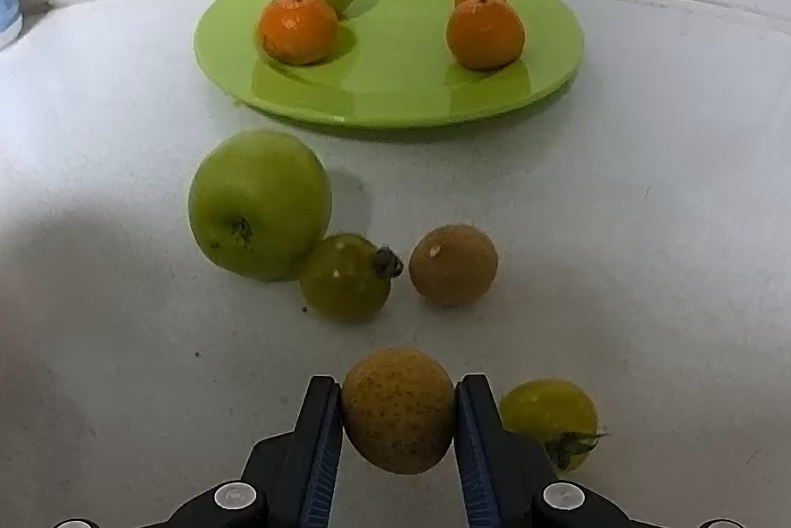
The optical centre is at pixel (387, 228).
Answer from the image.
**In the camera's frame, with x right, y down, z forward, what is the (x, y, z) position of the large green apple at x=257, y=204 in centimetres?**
-4.3, -1.2, 16.7

